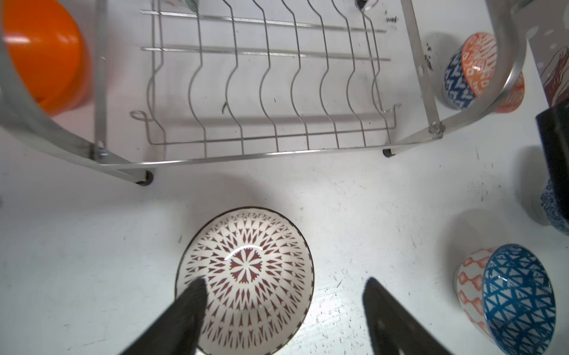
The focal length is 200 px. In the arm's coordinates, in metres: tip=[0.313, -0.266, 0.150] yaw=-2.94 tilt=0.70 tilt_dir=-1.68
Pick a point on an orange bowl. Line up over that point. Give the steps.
Orange bowl: pixel (48, 51)
Going straight down, the gripper lands at: (252, 247)
Error right in the image ≈ -0.196 m
Error up in the image ≈ 0.175 m
Image right, in the arm's axes = (cos(yaw), sin(yaw)) = (cos(-2.94), sin(-2.94)) = (-0.980, -0.200)
Image up, in the arm's axes = (-sin(yaw), cos(yaw)) = (0.200, -0.980)
Move = error right * image right + error up * image up = -0.196 * (-0.980, -0.200) + 0.175 * (0.200, -0.980) = (0.227, -0.132) m
Goal = tip + move = (0.313, -0.266) + (0.227, -0.132) = (0.540, -0.398) m
Length of the move = sqrt(0.227^2 + (-0.132)^2) = 0.263 m
Lined up to begin with (within 0.02 m)? 0.263 >= 0.02, so no
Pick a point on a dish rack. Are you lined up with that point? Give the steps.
Dish rack: pixel (293, 69)
Going straight down, the gripper lands at: (252, 247)
Error right in the image ≈ 0.049 m
Error up in the image ≈ 0.208 m
Image right, in the arm's axes = (cos(yaw), sin(yaw)) = (cos(-2.94), sin(-2.94)) = (-0.980, -0.200)
Image up, in the arm's axes = (-sin(yaw), cos(yaw)) = (0.200, -0.980)
Move = error right * image right + error up * image up = 0.049 * (-0.980, -0.200) + 0.208 * (0.200, -0.980) = (-0.006, -0.214) m
Goal = tip + move = (0.313, -0.266) + (-0.006, -0.214) = (0.307, -0.480) m
Length of the move = sqrt((-0.006)^2 + (-0.214)^2) = 0.214 m
Lined up (within 0.02 m)? 0.214 >= 0.02, so no
